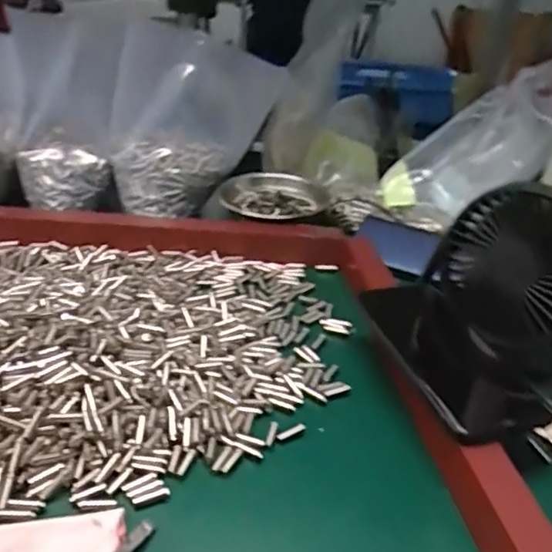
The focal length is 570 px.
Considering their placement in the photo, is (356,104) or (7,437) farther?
(356,104)

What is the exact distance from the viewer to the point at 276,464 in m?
0.372

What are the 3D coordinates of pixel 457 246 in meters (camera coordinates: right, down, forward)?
(0.155, -0.025, 0.489)

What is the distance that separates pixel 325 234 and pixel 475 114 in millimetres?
214

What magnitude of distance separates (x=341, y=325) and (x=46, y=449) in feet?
0.835

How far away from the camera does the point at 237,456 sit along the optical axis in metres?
0.369

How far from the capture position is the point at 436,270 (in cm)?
51.3

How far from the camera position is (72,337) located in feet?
1.310

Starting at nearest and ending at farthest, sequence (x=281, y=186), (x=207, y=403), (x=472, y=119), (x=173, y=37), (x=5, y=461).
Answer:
(x=5, y=461) → (x=207, y=403) → (x=173, y=37) → (x=472, y=119) → (x=281, y=186)

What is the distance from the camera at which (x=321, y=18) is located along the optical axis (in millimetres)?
650

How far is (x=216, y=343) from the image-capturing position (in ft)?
1.509

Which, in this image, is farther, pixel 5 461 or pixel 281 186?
pixel 281 186

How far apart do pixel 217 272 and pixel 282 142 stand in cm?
20.6

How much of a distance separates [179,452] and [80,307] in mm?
162

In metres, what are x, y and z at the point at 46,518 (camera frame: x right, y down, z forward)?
(-0.129, 0.136, 0.321)

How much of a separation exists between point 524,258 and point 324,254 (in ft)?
0.636

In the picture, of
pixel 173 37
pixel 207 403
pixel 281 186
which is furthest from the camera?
pixel 281 186

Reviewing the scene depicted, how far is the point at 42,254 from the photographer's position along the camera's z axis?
1.909 feet

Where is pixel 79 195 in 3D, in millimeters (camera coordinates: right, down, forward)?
(-217, -89, 634)

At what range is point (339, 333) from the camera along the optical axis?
0.495 metres

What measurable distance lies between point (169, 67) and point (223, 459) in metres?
0.415

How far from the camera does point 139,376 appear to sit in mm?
397

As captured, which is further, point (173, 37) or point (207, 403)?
point (173, 37)
